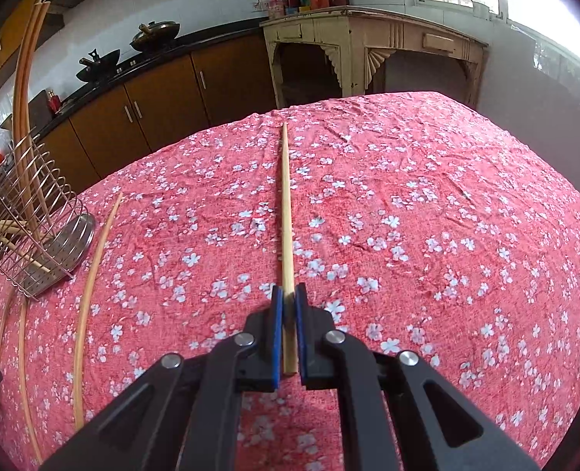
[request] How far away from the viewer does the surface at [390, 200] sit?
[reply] 0.171 m.
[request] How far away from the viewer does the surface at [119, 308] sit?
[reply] 0.132 m.
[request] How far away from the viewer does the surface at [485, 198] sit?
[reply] 0.163 m.
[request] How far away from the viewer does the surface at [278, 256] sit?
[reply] 0.149 m.
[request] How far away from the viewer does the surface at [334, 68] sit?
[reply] 0.562 m.
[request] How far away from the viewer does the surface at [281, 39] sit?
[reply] 0.763 m.
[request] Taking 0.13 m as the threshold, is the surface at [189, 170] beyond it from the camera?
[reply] Yes.
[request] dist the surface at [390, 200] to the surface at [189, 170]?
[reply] 0.197 m.
